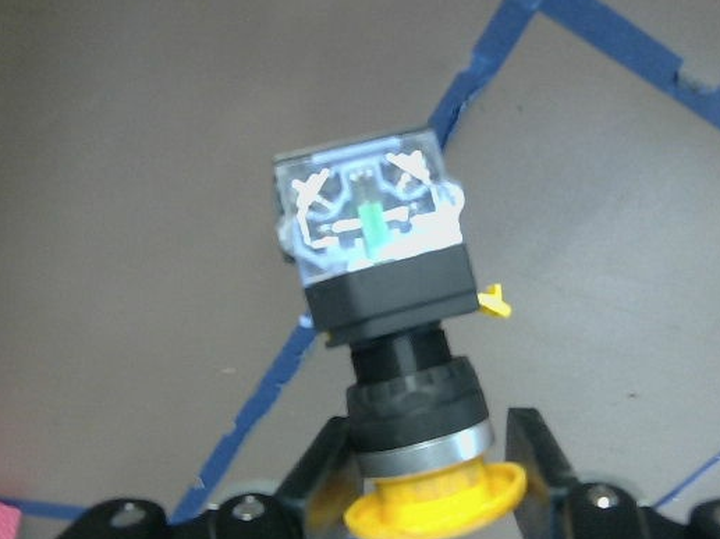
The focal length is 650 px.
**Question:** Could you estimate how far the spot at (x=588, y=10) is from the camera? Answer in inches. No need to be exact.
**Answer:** 7

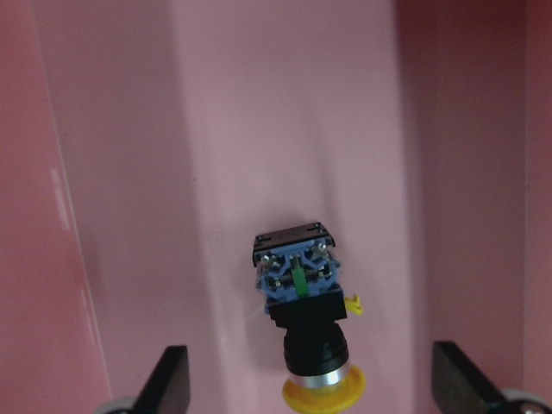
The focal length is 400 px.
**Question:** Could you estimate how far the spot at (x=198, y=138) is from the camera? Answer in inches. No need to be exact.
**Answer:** 7

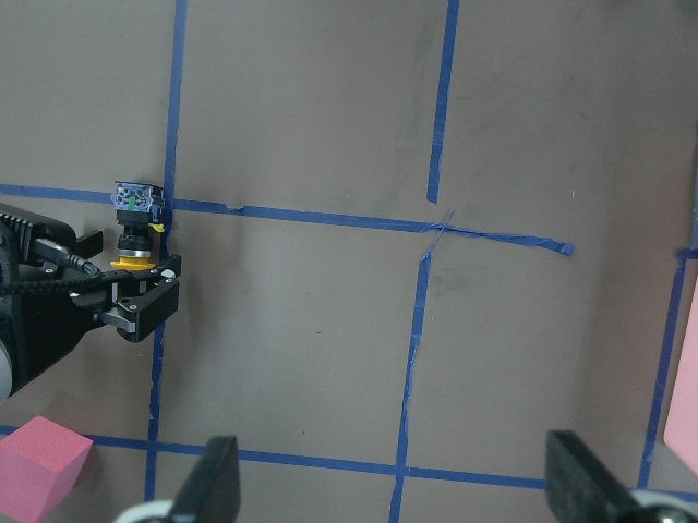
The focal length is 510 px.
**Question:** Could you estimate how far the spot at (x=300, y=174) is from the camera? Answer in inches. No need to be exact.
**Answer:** 18

